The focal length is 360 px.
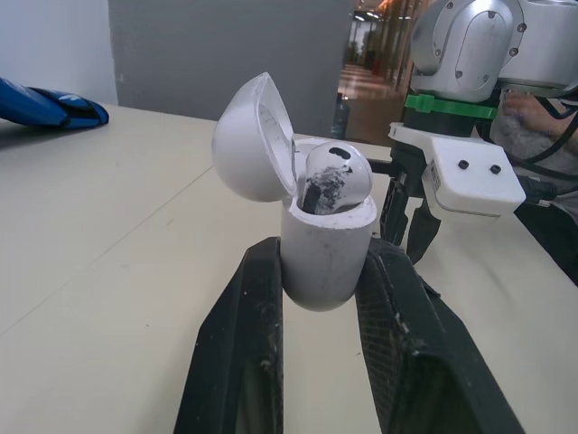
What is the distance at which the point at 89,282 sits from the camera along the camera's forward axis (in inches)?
9.36

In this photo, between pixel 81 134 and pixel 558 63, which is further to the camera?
pixel 81 134

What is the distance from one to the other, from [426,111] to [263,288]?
21.9 cm

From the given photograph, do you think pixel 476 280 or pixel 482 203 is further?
pixel 476 280

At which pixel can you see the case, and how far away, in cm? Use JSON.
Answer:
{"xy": [327, 243], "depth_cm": 7.0}

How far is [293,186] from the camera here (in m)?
0.073

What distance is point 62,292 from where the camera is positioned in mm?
226

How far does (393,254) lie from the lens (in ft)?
0.254

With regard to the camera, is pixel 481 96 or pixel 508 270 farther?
pixel 508 270

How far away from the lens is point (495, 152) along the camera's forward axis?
0.675ft

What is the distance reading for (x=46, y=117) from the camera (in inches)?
18.19

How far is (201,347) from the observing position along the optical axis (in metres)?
0.062

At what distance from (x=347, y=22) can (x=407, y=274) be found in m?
0.752

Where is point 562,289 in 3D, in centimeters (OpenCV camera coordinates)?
(22.6, 6.0, 29.3)

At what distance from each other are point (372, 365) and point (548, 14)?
0.254 m

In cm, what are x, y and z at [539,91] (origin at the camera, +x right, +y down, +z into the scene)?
(16.8, -8.4, 23.7)

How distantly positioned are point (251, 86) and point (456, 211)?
0.154 meters

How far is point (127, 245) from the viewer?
28.0 centimetres
